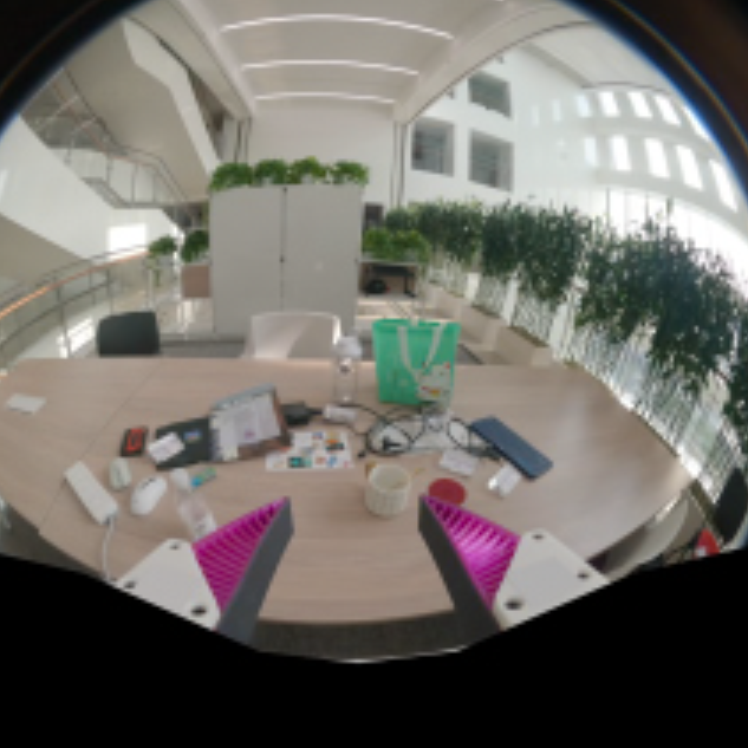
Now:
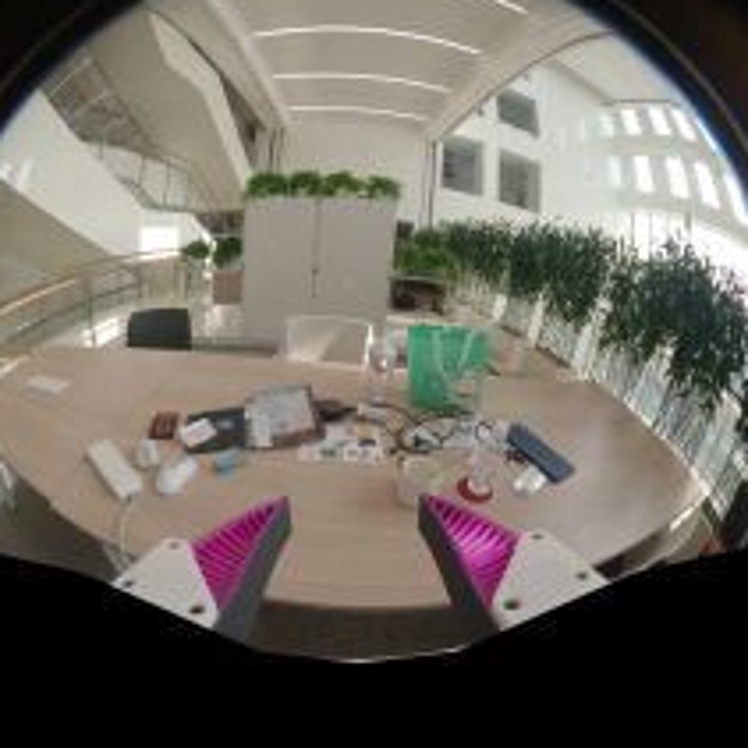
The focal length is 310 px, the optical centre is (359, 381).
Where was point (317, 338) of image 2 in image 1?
[283, 335]
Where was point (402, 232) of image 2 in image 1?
[371, 214]
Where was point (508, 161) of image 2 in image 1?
[479, 140]
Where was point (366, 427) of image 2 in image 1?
[334, 430]
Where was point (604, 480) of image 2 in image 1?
[583, 473]
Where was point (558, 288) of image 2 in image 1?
[532, 268]
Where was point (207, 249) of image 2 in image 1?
[174, 245]
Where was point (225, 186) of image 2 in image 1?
[192, 178]
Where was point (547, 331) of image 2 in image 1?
[522, 310]
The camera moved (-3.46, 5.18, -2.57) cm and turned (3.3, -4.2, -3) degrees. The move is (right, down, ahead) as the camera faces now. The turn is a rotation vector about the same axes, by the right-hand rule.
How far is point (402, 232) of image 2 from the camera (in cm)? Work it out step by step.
Match in image 1: (371, 214)
Lens distortion: too large to triangulate
Depth by eye ≈ 749.8 cm
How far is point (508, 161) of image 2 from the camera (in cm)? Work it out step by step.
Match in image 1: (479, 140)
Lens distortion: too large to triangulate
Depth by eye ≈ 597.3 cm
